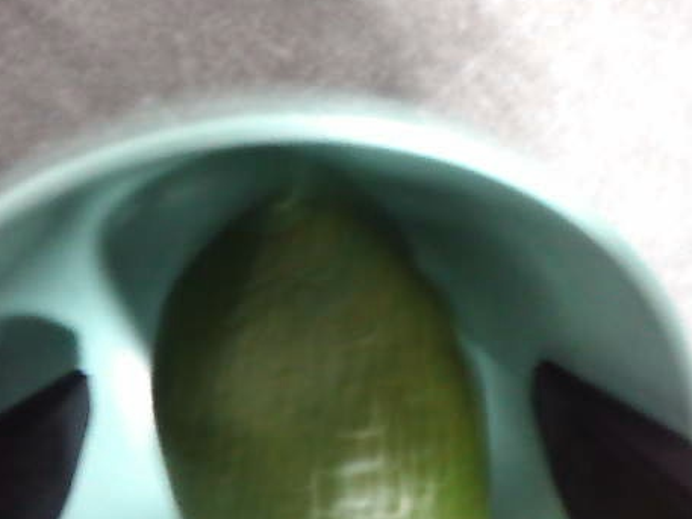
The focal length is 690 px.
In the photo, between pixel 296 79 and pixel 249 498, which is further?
pixel 296 79

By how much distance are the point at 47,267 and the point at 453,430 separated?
0.071 metres

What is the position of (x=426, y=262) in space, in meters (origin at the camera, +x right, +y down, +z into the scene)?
(0.015, 0.001, 0.131)

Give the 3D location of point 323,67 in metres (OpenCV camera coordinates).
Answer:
(-0.005, -0.039, 0.139)

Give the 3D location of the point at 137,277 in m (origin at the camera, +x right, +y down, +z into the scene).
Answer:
(-0.038, 0.003, 0.125)

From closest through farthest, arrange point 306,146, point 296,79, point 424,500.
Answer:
point 424,500 < point 306,146 < point 296,79

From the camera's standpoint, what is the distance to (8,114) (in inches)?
4.97

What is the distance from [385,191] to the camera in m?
0.123

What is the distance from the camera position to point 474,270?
5.00 inches

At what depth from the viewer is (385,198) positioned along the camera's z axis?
123 mm

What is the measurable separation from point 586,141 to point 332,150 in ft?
0.233

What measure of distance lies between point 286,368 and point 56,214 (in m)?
0.051

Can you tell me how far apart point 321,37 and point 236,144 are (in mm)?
36

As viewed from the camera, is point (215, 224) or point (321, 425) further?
point (215, 224)

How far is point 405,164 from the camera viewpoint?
4.83 inches

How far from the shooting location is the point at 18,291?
0.362 ft

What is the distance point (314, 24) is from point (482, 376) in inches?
3.04

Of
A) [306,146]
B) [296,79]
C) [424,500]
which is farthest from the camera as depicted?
[296,79]

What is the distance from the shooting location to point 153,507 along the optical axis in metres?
0.150

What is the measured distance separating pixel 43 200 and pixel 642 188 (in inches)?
5.20

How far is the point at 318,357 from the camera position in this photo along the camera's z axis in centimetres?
9.3

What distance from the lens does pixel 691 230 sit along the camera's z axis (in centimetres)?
17.3

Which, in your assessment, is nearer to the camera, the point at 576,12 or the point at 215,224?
the point at 215,224
